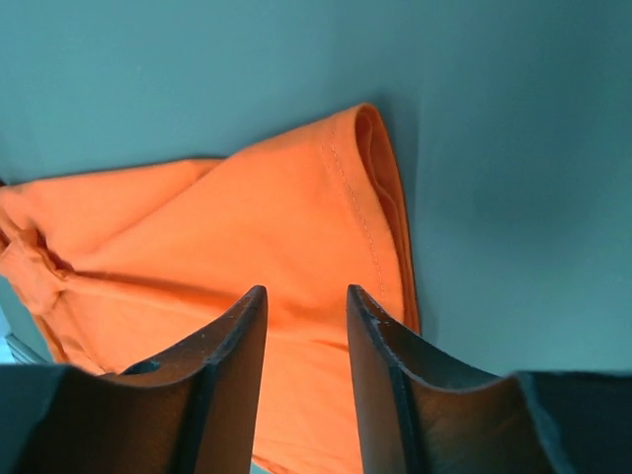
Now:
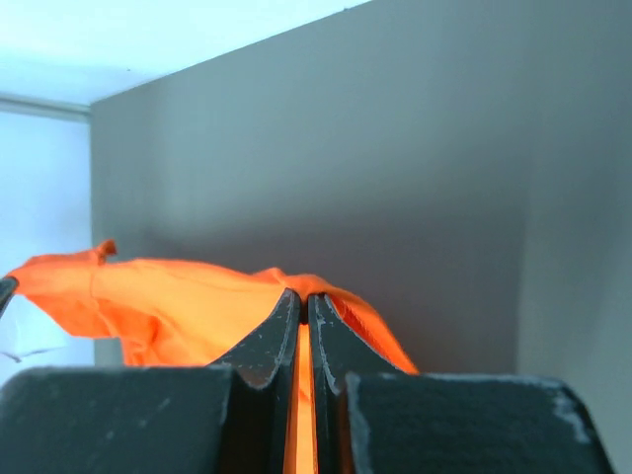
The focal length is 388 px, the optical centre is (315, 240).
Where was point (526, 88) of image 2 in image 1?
out of view
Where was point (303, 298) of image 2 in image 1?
on the gripper
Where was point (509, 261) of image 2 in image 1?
out of view
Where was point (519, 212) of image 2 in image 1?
out of view
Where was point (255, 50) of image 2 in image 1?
out of view
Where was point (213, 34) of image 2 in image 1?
out of view
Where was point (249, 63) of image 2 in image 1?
out of view
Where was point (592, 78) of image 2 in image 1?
out of view
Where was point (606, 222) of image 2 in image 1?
out of view
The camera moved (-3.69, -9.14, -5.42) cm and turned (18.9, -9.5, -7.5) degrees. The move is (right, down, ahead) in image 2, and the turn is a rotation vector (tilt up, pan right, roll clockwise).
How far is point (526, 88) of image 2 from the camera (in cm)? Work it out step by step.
Match in image 1: out of view, so can't triangulate
Estimated depth ≈ 19.9 cm
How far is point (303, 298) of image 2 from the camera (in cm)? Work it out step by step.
Match in image 1: it moves with the camera, so can't triangulate
Estimated depth ≈ 12.7 cm
